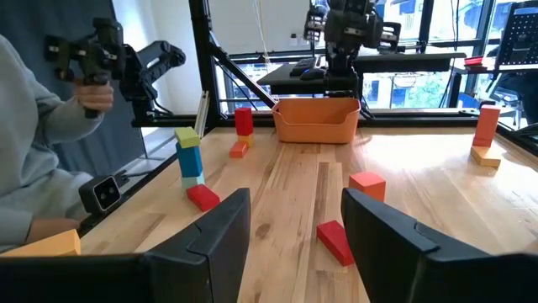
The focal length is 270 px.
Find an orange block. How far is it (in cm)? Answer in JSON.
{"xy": [366, 182], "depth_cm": 30.9}
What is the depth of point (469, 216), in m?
0.37
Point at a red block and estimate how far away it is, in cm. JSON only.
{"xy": [331, 232], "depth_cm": 33.8}
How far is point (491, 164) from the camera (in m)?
0.49
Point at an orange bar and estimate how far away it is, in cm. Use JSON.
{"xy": [490, 112], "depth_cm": 52.2}
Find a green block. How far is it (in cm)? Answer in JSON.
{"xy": [187, 137], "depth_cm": 42.0}
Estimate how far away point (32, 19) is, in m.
1.74
